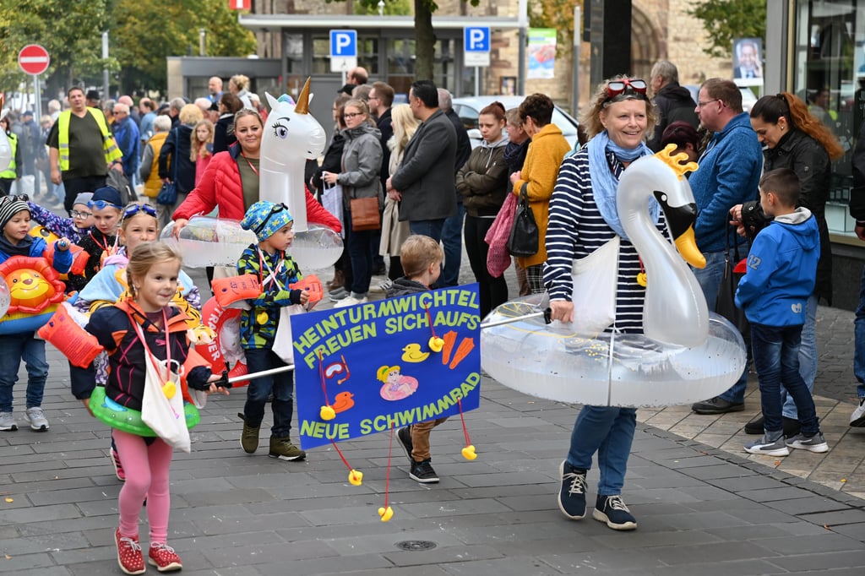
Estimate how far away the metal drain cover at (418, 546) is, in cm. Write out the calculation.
Edge pixels: (395, 545), (436, 545)
True size ≈ 17.6 cm
Size in the image = 436 - 395 = 41 px
Focal length ≈ 2030 px
Distance = focal length × true size / size in the image = 2030 × 17.6 / 41 = 871.4 cm
